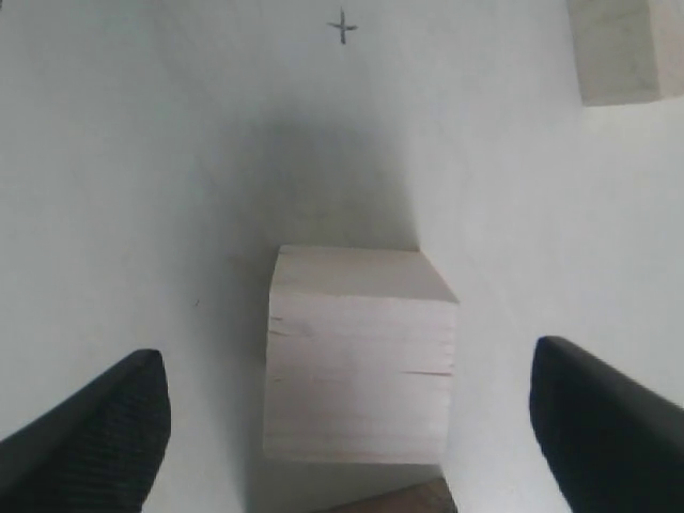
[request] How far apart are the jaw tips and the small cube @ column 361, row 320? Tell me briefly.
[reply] The separation between the fingertips and the small cube @ column 361, row 320 measures 2.0 centimeters.
